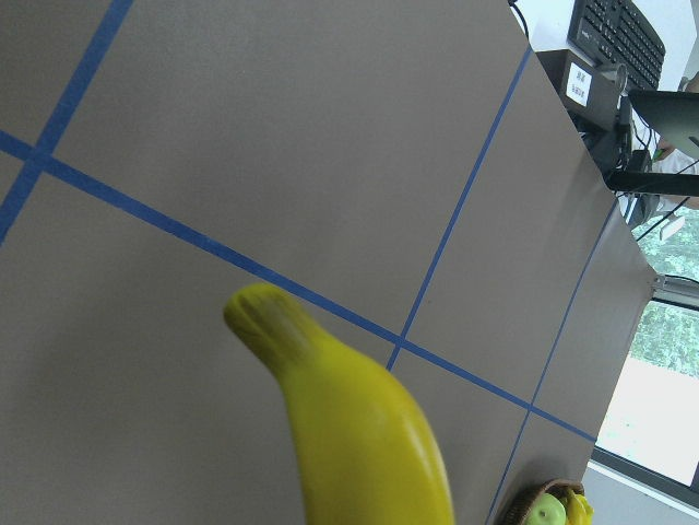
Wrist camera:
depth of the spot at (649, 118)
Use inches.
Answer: 33.4
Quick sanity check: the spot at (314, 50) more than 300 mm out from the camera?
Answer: yep
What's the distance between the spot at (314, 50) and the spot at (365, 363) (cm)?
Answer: 31.6
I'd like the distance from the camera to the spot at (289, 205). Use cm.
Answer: 43.1
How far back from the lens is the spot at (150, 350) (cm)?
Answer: 37.2
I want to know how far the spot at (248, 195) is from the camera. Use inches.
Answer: 15.8
